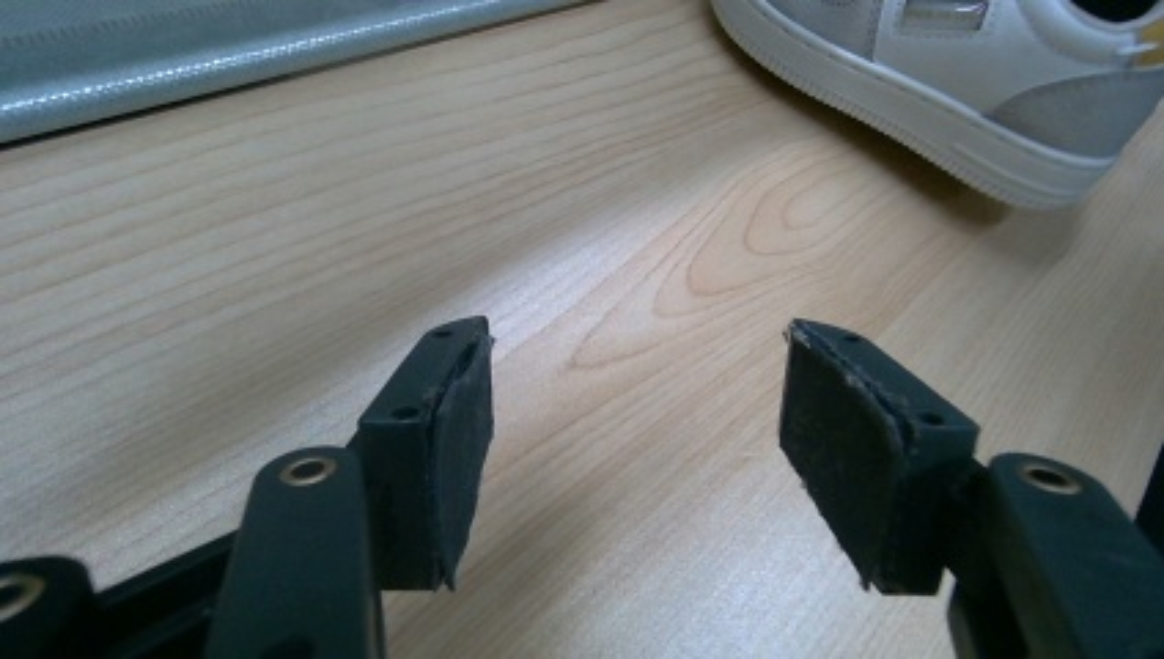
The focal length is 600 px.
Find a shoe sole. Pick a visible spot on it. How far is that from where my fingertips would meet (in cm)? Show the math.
Where the fingertips would meet: pixel (633, 369), depth ~ 11.4 cm
Shoe sole: pixel (1036, 177), depth ~ 20.5 cm
Forward = object depth - fingertip depth = 20.5 - 11.4 = 9.1 cm
Right of the fingertips ~ 14.8 cm
Down from the fingertips ~ -6.1 cm
Straight-line distance = sqrt(forward**2 + right**2 + down**2) = sqrt(9.1**2 + 14.8**2 + (-6.1)**2) = 18.4 cm
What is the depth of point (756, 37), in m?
0.227
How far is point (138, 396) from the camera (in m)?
0.115
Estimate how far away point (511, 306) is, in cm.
15.2
